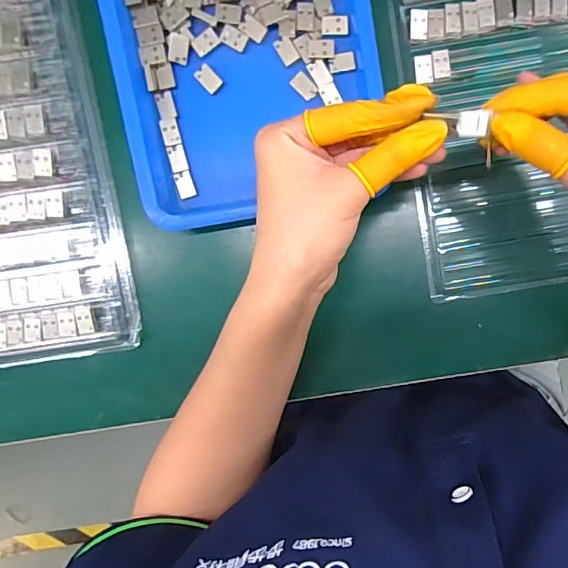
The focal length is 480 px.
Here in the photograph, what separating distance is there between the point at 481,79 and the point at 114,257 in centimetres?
29.2

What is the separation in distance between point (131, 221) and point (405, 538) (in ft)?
0.97

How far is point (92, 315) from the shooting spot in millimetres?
376

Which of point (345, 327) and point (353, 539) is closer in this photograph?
point (353, 539)

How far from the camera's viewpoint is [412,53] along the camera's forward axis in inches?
13.05

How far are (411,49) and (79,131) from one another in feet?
0.78

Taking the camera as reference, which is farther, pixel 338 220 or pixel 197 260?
pixel 197 260

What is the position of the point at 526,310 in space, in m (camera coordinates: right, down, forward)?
(0.188, 0.020, 0.338)

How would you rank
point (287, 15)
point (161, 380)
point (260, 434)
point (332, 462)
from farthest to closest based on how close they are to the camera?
point (161, 380) → point (287, 15) → point (260, 434) → point (332, 462)

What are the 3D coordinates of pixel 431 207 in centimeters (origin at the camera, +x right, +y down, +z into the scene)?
(11.0, -5.5, 33.9)

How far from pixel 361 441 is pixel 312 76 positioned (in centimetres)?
24.9

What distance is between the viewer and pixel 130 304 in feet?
1.24

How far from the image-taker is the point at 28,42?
0.37m

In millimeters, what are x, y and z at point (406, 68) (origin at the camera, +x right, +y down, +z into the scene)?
(89, -150, 336)

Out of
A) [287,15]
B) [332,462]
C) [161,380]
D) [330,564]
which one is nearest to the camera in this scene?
[330,564]

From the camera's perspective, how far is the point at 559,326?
1.093 feet

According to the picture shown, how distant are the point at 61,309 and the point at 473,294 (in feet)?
1.00

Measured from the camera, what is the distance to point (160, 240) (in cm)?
39.9

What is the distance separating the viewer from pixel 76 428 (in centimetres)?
39.0

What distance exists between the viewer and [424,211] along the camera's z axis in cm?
34.0

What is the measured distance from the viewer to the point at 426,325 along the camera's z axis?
1.125 feet

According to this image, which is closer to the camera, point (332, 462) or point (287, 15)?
point (332, 462)

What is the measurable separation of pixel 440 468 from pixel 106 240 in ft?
0.91
